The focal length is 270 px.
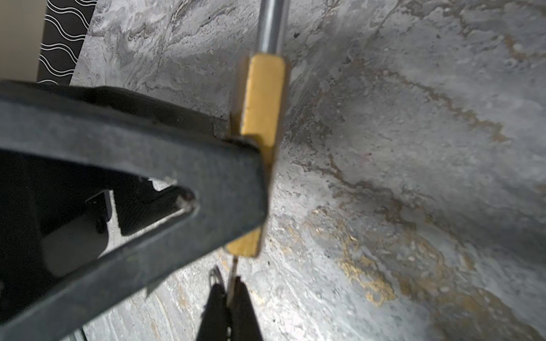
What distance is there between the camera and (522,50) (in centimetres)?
12.2

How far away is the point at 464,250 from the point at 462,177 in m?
0.027

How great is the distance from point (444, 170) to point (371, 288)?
5.8 centimetres

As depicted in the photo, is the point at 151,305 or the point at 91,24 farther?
the point at 91,24

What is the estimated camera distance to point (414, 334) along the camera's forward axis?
0.127 m

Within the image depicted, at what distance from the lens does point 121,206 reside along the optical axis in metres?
0.123

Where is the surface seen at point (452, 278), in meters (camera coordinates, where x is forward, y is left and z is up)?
(0.123, -0.068, -0.038)

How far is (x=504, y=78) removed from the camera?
0.405 feet

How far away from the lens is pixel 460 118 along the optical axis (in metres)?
0.129

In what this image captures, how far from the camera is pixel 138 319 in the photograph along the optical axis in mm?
229

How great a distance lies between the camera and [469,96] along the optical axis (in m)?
0.128

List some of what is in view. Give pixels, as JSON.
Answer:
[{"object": "key", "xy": [234, 275]}]

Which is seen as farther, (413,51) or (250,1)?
(250,1)

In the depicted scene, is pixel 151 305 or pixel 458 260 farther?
pixel 151 305

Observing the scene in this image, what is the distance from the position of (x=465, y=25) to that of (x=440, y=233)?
0.087m

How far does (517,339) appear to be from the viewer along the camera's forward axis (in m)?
0.112

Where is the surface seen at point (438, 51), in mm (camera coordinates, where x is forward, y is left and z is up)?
(137, -76, 53)

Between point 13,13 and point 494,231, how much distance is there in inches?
7.53
